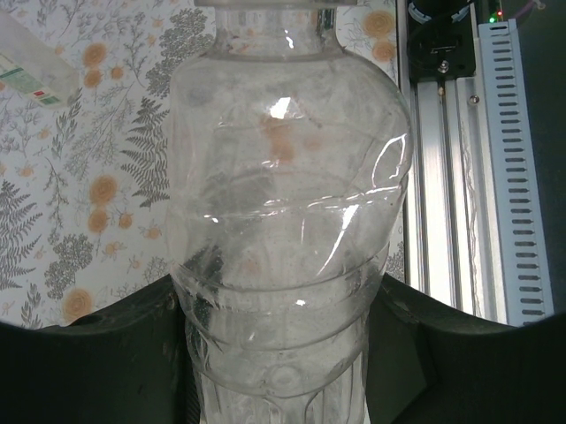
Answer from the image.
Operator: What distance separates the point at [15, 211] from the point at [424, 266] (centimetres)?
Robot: 52 cm
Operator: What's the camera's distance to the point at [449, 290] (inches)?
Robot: 14 in
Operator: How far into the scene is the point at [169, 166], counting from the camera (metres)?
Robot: 0.43 m
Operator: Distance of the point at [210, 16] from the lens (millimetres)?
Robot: 483 mm
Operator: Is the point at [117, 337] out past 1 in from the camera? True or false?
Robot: True
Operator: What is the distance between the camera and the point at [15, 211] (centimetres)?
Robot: 47 cm
